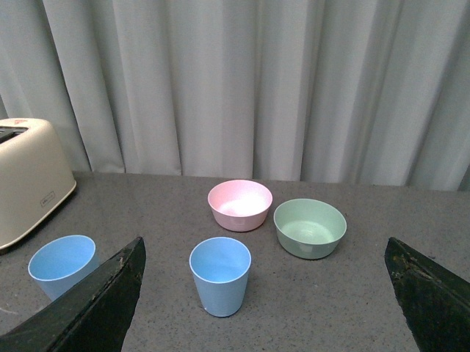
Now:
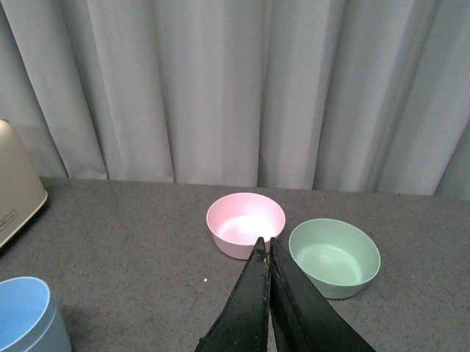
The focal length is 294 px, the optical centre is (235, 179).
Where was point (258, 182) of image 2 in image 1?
[253, 175]
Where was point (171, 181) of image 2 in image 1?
[179, 174]
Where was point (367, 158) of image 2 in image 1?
[345, 153]
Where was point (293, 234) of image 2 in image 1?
[278, 209]
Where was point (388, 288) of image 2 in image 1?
[354, 252]
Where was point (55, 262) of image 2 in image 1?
[85, 232]
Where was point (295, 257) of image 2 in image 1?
[280, 227]
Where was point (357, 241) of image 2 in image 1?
[330, 216]
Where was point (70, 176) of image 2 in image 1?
[93, 170]
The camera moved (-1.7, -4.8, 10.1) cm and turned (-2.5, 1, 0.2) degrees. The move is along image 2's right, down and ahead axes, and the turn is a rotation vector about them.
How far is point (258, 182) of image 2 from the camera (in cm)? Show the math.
In image 1: (253, 175)
Lens distortion: small
With the camera's turn undone = (253, 175) rotated by (2.5, -1, -0.2) degrees = (248, 162)
Shift in y = 162 − 182 = -20 px
Pixels from centre = 162 − 179 = -17 px
Depth = (focal length × move down − pixels from centre × move ahead) ÷ shift = (294 × (-4.8) − (-17) × 10.1) ÷ (-20) = (-1411.2 − (-171.7)) ÷ (-20) = -1239.5 ÷ (-20) = 62.0 cm
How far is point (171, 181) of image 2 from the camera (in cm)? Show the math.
In image 1: (179, 174)
Lens distortion: small
With the camera's turn undone = (179, 174) rotated by (2.5, -1, -0.2) degrees = (174, 161)
Shift in y = 161 − 181 = -20 px
Pixels from centre = 161 − 179 = -18 px
Depth = (focal length × move down − pixels from centre × move ahead) ÷ shift = (294 × (-4.8) − (-18) × 10.1) ÷ (-20) = (-1411.2 − (-181.8)) ÷ (-20) = -1229.4 ÷ (-20) = 61.5 cm
